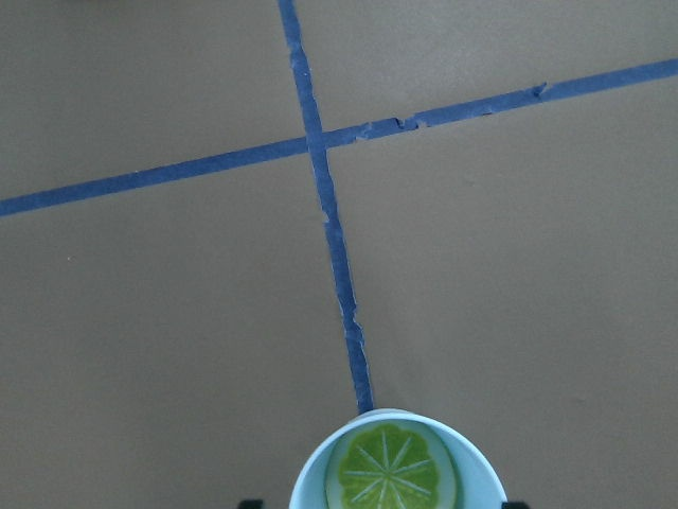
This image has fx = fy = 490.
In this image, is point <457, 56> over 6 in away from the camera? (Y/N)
Y

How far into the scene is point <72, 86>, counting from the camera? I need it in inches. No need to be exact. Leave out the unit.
12

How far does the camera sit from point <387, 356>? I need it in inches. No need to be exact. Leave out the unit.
10

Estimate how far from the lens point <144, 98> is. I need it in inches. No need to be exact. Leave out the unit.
11

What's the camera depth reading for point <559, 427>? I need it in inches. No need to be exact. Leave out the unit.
10

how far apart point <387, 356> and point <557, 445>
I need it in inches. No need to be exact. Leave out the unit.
4

